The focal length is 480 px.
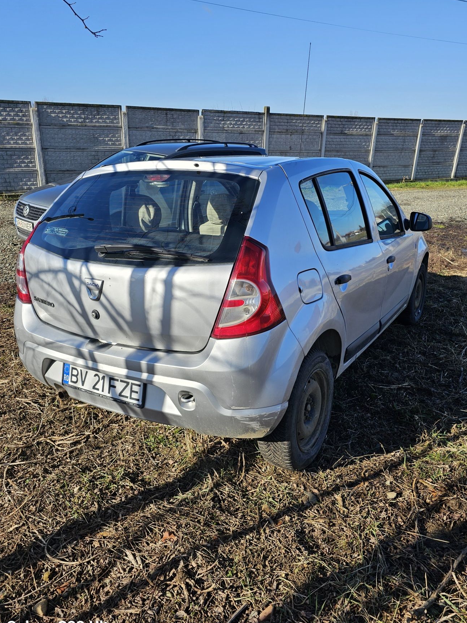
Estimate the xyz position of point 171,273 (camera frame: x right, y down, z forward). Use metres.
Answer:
(-0.29, -0.18, 2.25)

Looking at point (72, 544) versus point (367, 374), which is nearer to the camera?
point (72, 544)

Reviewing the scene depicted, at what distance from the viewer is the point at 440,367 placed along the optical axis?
13.0 ft

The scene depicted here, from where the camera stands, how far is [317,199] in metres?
2.87

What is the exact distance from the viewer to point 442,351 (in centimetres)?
427

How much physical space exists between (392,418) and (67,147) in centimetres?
1293

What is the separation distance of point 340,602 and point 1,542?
5.01 feet

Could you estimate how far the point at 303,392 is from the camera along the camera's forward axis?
2.51 m

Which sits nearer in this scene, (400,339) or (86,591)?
(86,591)

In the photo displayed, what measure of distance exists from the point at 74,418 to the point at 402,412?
2.21 metres

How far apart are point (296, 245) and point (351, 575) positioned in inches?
60.6

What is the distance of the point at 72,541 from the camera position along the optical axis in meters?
2.24

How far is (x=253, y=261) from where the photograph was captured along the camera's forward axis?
7.23 feet

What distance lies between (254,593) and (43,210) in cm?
580

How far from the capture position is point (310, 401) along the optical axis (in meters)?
2.70

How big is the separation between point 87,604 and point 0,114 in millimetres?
13451

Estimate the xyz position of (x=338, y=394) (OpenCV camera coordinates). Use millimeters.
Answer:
(777, 610, 3526)

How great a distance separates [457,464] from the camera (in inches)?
110

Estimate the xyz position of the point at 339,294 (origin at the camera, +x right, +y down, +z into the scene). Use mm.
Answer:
(617, -100, 2792)

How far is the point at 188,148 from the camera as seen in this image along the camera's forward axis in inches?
245

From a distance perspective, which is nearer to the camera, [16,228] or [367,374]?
[367,374]

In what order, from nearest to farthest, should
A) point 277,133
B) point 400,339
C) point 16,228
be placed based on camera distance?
point 400,339 < point 16,228 < point 277,133

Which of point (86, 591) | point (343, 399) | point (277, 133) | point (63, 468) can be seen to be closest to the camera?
point (86, 591)
